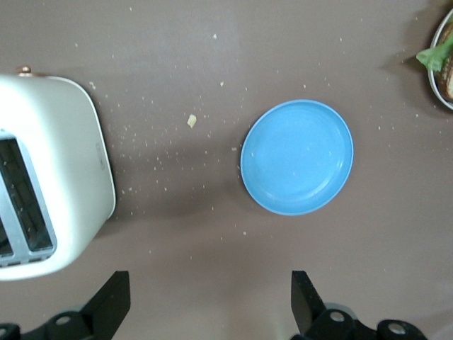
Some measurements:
Q1. If the end effector wanted to touch the blue plate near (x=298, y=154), how should it shift along each of its own axes in millimetres?
A1. right: 131 millimetres, up: 67 millimetres, forward: 323 millimetres

Q2. In the tool frame, what's the up-or-down component of the offset to the white toaster from the tool axis in millimetres?
A2. up: 34 millimetres

Q3. How far left/right must the TCP travel to sit in line with the white toaster in millimetres?
A3. left: 171 millimetres

Q4. If we only count the gripper's forward direction, how far is the white toaster from the fingertips in millimetres?
A4. 127 millimetres

